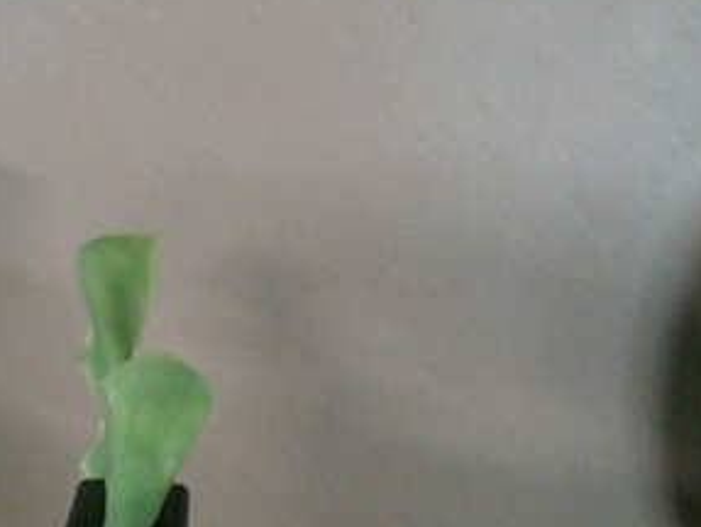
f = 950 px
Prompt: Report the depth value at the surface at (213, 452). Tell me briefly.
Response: Approximately 25.1 cm.

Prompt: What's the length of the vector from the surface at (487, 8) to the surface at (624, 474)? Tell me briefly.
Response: About 12.9 cm.

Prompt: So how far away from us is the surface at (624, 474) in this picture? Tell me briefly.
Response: About 27.1 cm.

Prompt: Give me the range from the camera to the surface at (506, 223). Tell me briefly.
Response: Roughly 24.9 cm from the viewpoint.

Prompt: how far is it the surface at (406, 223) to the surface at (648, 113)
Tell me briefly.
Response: Close to 6.5 cm.

